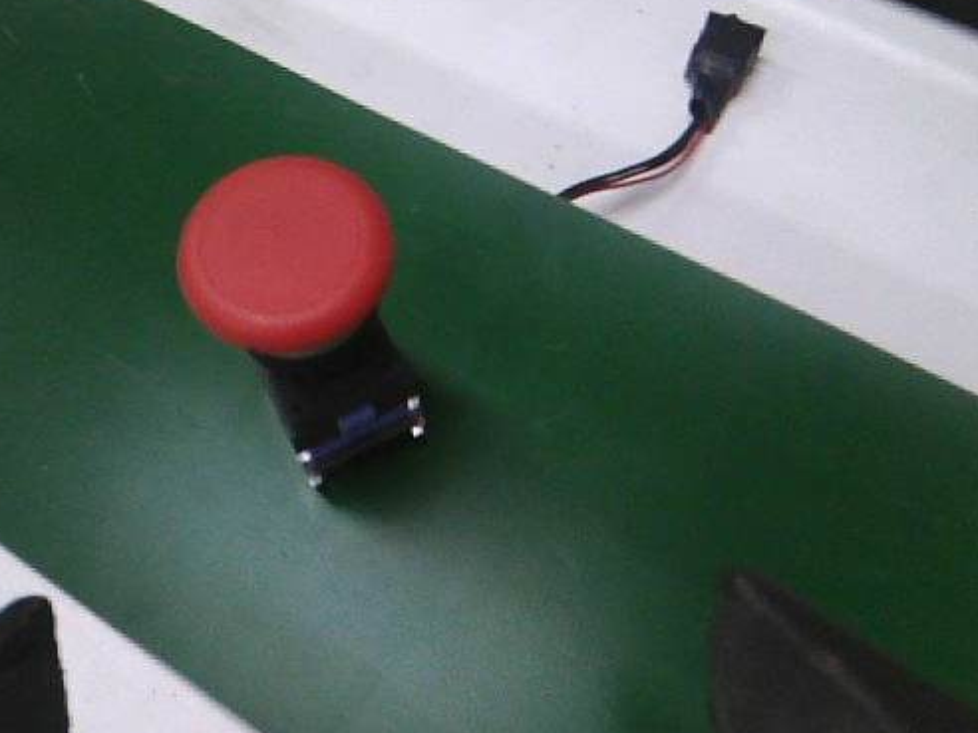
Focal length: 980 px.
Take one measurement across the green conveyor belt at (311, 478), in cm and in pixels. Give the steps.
True size: about 14.5 cm
Edges: (210, 692), (464, 157)
Apparent size = sqrt((464 - 210)^2 + (692 - 157)^2) = 592 px
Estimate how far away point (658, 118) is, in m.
0.342
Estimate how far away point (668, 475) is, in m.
0.219
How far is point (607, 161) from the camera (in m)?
0.337
